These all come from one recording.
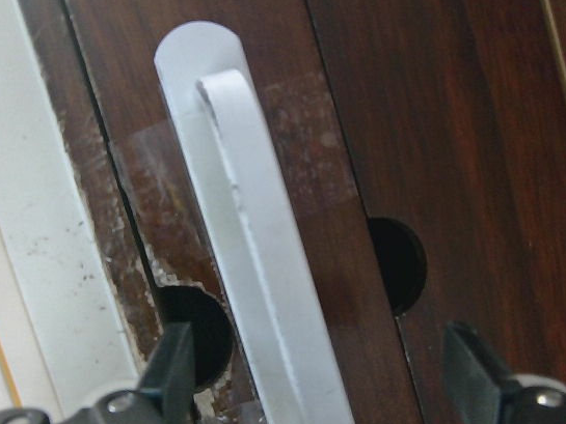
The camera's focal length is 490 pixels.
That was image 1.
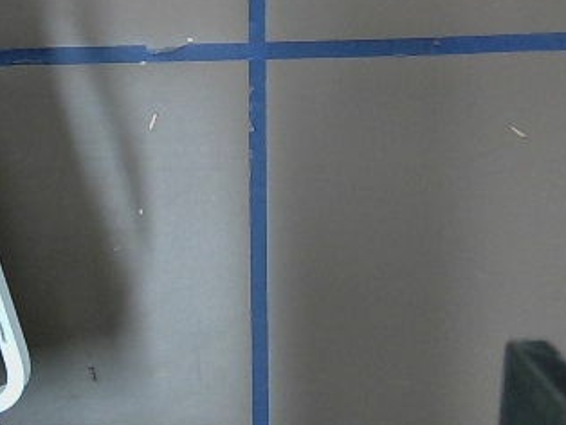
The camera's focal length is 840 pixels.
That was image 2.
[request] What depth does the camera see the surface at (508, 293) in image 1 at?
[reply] 7.7 in
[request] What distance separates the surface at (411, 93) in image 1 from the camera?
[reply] 7.3 in
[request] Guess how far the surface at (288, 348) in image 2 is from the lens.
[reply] 20.2 in
